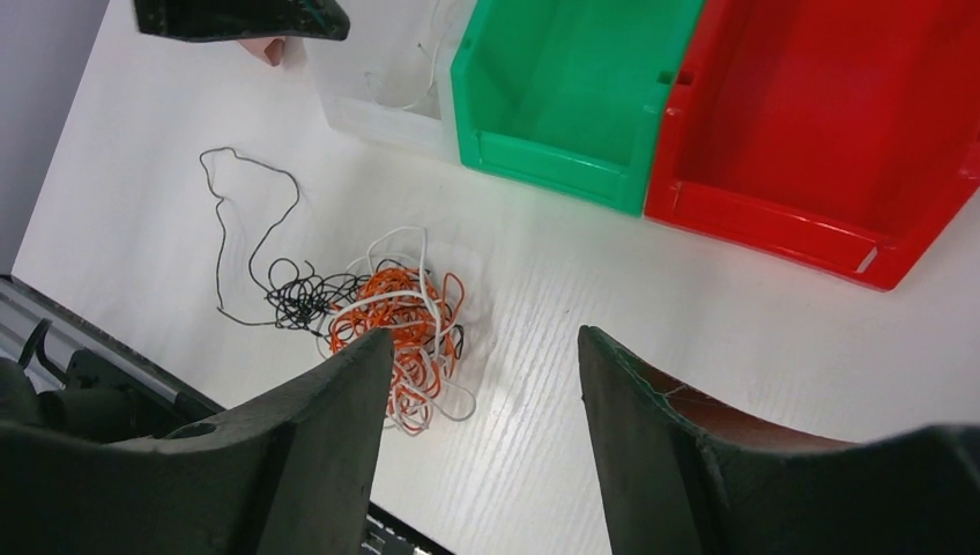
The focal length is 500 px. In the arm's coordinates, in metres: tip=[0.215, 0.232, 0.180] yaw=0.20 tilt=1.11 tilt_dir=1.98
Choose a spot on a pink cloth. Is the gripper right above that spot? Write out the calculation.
Pink cloth: at (267, 49)
Where the gripper would land: (595, 353)
Error right in the picture ~ -0.257 m
Error up in the picture ~ 0.257 m
Picture right, in the arm's axes = (cos(yaw), sin(yaw)) = (cos(0.20), sin(0.20)) = (0.980, 0.199)
Picture up, in the arm's axes = (-sin(yaw), cos(yaw)) = (-0.199, 0.980)
Move = error right * picture right + error up * picture up = -0.257 * (0.980, 0.199) + 0.257 * (-0.199, 0.980) = (-0.303, 0.201) m
New position = tip + move = (0.215, 0.232) + (-0.303, 0.201) = (-0.088, 0.433) m
Distance to move = sqrt((-0.303)**2 + 0.201**2) = 0.364 m
Lined up (within 0.02 m)? 0.364 >= 0.02, so no
